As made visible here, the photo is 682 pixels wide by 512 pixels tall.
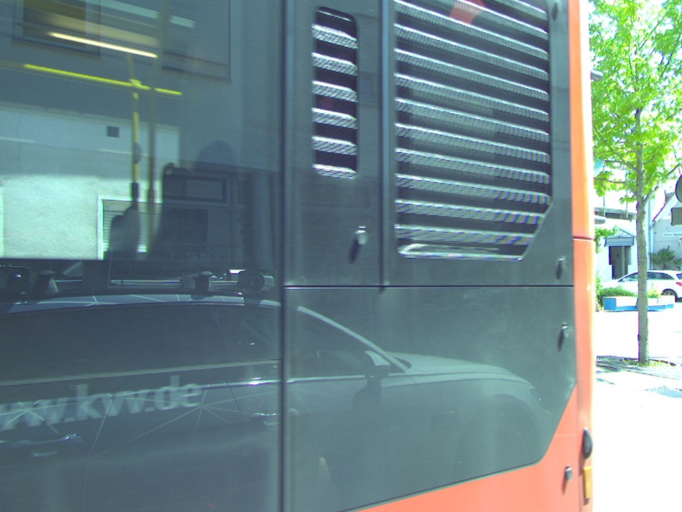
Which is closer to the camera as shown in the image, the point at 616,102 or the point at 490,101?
the point at 490,101

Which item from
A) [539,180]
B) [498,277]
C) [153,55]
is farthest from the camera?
[539,180]

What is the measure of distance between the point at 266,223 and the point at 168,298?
4.27 feet

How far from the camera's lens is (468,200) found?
1956 millimetres

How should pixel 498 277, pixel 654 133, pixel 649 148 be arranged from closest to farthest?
pixel 498 277 < pixel 654 133 < pixel 649 148

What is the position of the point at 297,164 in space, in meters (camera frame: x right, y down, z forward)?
(-0.17, -0.35, 2.09)

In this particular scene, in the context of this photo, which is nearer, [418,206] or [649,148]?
[418,206]

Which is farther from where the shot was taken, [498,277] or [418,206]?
[498,277]

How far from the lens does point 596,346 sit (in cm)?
1020

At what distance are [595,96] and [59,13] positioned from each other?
2.15 metres

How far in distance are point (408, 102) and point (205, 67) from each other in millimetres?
720

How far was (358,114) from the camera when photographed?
1751 mm

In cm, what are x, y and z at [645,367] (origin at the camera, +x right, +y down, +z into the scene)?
(476, 167, 830)

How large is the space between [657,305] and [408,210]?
833 inches

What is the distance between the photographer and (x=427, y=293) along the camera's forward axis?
1.79m

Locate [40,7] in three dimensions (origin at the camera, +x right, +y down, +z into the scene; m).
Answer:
(-0.70, -0.55, 1.22)

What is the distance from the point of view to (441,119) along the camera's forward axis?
6.09ft

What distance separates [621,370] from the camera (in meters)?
7.83

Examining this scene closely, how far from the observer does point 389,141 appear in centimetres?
189

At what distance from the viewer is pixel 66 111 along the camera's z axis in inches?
48.9

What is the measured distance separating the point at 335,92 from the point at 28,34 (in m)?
0.95

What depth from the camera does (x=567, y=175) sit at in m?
2.37

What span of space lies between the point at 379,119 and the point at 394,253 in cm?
43
